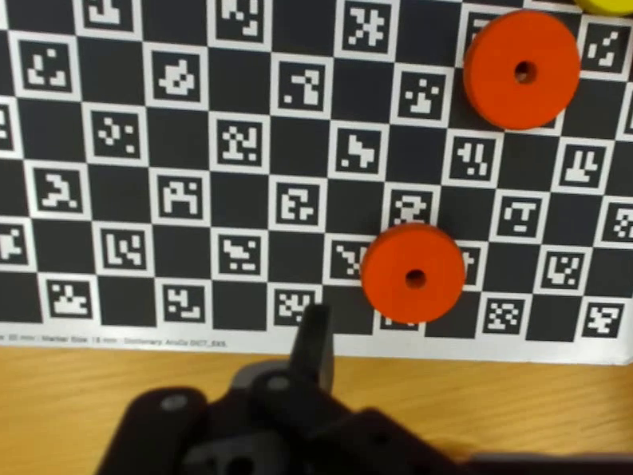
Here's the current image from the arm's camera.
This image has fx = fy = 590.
<question>Point to the black-and-white checkerboard plate.</question>
<answer>115,296</answer>
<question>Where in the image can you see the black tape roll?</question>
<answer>This photo doesn't show any black tape roll.</answer>
<question>what is distance of the point at 354,313 to the camera
No need to be exact.</question>
<answer>The camera depth at the point at 354,313 is 220 millimetres.</answer>
